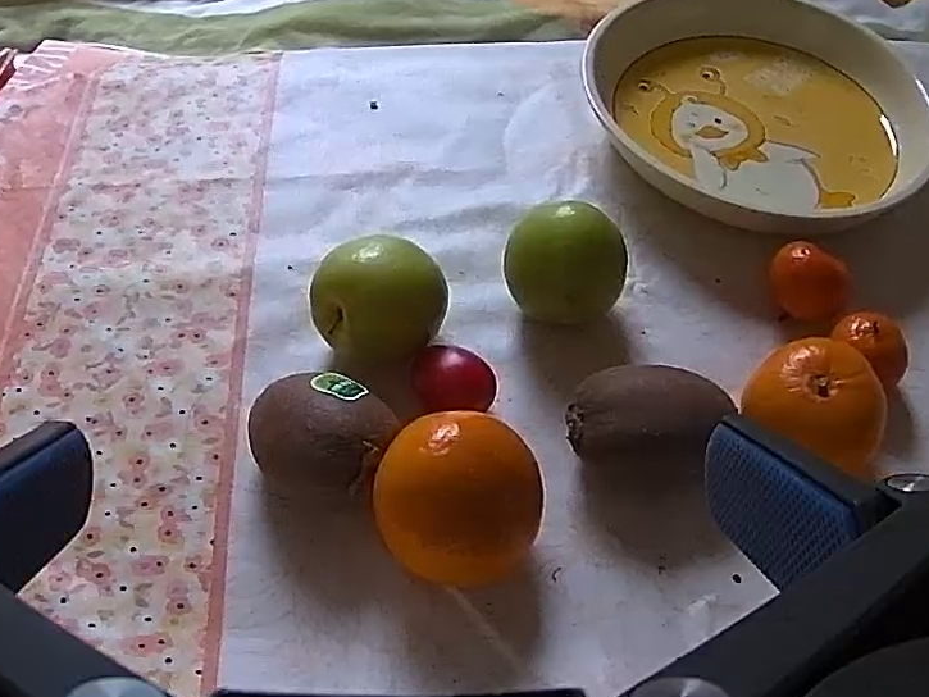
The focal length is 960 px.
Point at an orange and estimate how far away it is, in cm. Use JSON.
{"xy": [459, 482], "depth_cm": 30.6}
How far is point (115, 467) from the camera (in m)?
0.370
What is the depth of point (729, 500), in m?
0.127
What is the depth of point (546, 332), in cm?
41.3
